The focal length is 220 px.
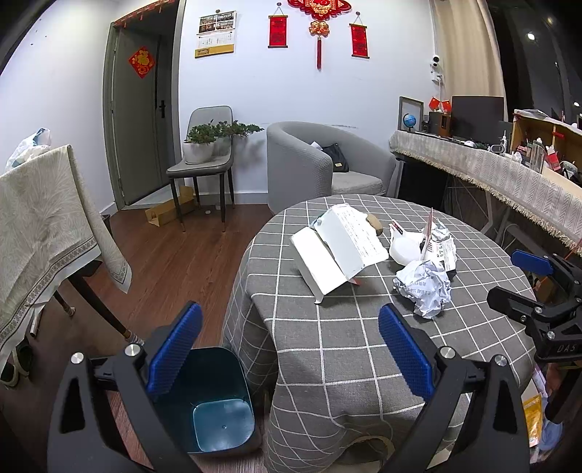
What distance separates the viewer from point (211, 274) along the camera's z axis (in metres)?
1.049

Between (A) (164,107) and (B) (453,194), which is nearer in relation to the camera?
(B) (453,194)

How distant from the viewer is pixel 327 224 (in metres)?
0.229

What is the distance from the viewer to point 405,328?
0.082 m

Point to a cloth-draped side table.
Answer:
[40,218]

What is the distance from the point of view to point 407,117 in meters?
1.392

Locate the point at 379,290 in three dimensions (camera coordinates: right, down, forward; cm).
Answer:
(10.1, 5.5, 23.0)

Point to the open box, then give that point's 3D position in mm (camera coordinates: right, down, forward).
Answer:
[335,254], at (45, 13, 215)

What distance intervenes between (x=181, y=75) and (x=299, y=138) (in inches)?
44.15

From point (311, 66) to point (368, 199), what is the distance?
1.446m

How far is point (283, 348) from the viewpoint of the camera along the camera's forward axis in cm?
17.2

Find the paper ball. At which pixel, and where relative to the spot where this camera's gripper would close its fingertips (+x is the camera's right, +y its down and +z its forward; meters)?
(424, 284), offset (0.132, 0.007, 0.056)

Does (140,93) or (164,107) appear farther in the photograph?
(164,107)

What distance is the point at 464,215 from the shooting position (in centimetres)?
128.9

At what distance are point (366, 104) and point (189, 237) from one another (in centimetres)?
162.6

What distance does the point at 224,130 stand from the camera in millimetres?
1319

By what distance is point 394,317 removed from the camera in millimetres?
92

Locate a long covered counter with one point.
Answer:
(491,174)

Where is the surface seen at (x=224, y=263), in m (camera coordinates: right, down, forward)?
(-0.338, 0.117, 1.125)

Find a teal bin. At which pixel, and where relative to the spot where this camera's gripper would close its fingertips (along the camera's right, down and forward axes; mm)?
(215,400), offset (-219, 437, 380)

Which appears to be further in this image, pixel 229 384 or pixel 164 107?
pixel 164 107
